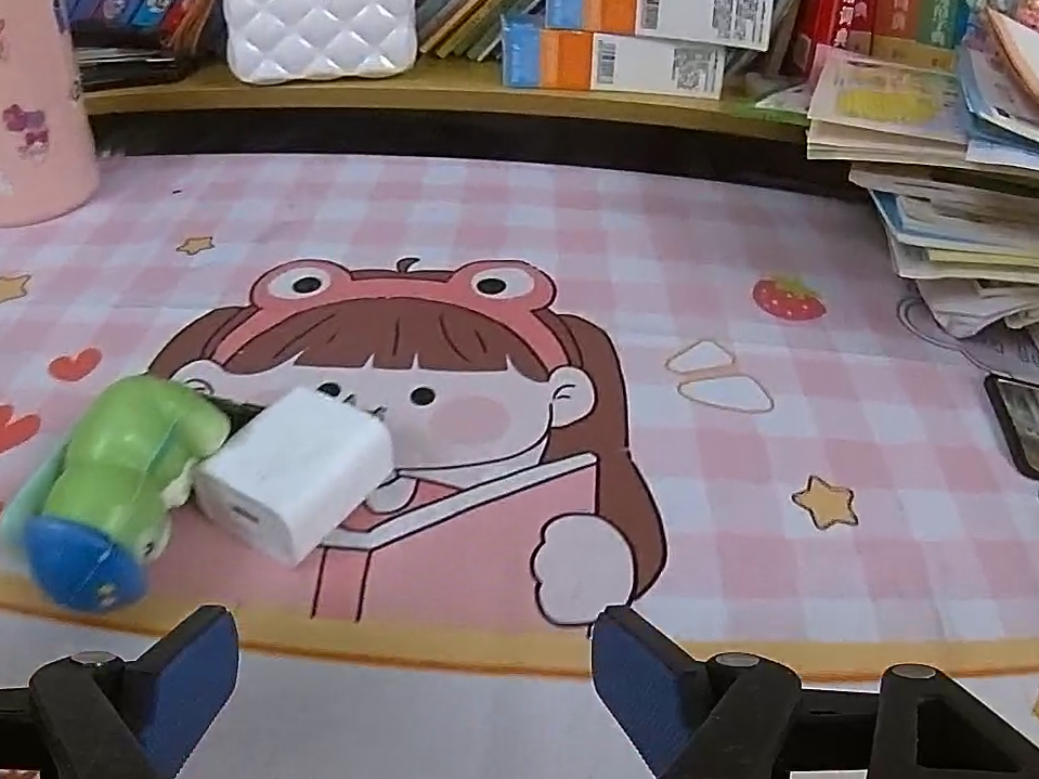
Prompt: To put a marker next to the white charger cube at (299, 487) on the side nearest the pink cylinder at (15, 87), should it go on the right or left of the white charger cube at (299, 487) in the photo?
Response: Left

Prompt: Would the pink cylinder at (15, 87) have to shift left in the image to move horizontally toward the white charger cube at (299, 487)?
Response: No

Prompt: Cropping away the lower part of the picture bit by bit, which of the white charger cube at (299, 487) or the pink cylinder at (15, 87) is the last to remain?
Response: The pink cylinder

